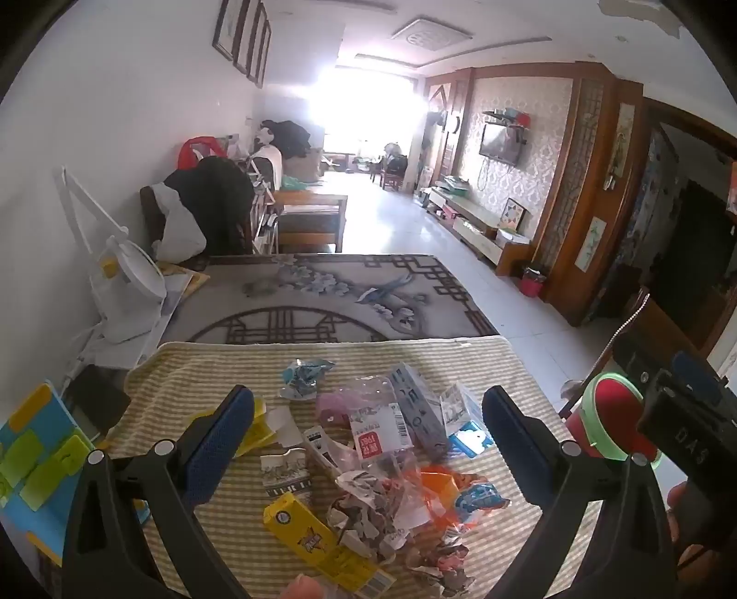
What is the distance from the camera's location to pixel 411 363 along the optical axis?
477 millimetres

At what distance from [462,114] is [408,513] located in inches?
170.63

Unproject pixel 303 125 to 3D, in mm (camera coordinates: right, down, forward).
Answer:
(-802, -2315, 2926)

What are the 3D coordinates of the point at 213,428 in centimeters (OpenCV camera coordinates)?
(-4.8, 3.7, 7.4)

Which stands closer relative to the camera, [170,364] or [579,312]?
[170,364]

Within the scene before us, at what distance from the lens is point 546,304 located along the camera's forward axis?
2.26 m

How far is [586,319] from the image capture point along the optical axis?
201.2 centimetres

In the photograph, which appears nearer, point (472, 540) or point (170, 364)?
point (472, 540)

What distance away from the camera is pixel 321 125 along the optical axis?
3.04m

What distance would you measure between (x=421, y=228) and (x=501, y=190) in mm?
1088

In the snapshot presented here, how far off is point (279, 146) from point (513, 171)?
2.61m

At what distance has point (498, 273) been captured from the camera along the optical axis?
253.8 centimetres

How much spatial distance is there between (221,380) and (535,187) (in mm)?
3025

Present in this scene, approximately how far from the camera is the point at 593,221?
1699mm

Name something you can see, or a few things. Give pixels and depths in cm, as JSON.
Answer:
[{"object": "striped mat", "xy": [231, 369], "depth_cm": 40.7}]

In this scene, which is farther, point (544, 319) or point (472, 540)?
point (544, 319)

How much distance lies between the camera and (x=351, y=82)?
3765 mm

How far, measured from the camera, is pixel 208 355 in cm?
42.0
